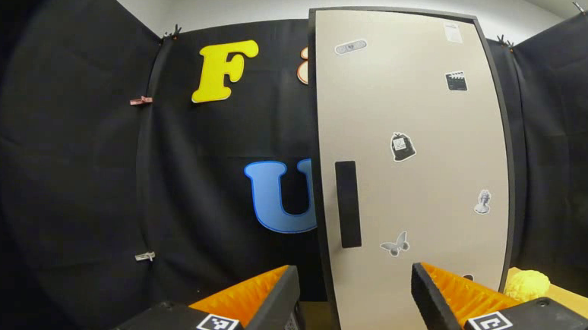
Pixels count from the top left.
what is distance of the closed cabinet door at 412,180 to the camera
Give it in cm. about 36.5 centimetres
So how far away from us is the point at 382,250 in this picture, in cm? about 37.0 centimetres
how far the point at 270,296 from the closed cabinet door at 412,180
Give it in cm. about 32.9 centimetres
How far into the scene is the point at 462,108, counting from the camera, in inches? about 13.8 inches
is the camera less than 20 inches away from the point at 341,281 yes
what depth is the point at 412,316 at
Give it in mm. about 350 millimetres
